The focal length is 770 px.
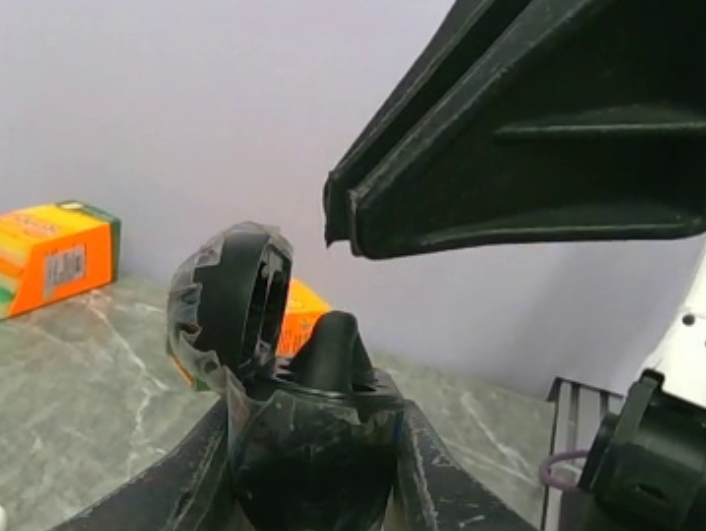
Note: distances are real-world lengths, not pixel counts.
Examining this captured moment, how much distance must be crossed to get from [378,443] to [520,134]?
0.08 m

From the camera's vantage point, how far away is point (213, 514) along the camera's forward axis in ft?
0.31

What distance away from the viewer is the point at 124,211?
866 millimetres

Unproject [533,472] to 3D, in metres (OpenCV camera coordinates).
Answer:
(0.148, 0.170, 0.619)

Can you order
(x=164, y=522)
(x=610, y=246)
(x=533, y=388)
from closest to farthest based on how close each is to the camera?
(x=164, y=522), (x=610, y=246), (x=533, y=388)

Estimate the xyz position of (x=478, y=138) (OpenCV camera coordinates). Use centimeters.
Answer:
(2.5, -2.5, 15.4)

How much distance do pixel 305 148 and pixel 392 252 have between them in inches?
24.94

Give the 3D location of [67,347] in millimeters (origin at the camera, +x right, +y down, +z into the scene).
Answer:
(-247, 71, 664)

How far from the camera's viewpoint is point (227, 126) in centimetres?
79.9

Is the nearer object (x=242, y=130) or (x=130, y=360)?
(x=130, y=360)

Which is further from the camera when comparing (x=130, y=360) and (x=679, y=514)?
(x=130, y=360)

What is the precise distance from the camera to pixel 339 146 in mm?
770

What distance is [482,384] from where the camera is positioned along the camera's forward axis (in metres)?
0.75

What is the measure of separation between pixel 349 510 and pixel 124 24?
78.3 centimetres

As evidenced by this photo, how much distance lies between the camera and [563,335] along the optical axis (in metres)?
0.76

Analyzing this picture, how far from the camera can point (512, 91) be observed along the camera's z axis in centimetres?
15.2

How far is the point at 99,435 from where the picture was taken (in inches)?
21.92

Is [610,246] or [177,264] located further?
[177,264]

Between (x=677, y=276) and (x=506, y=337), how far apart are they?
17.2 centimetres

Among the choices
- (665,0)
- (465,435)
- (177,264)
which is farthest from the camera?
(177,264)

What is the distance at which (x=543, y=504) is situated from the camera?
1.907 ft

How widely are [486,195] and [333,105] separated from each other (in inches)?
24.26

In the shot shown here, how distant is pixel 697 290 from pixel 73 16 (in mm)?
666
